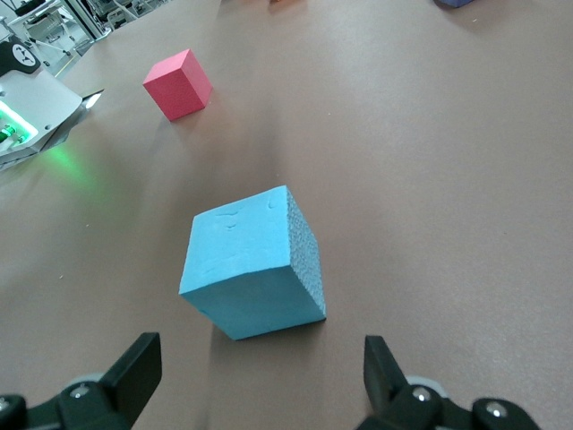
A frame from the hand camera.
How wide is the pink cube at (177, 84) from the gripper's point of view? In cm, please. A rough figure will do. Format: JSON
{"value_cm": 8}
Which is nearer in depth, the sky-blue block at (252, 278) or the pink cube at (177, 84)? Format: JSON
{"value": "sky-blue block"}
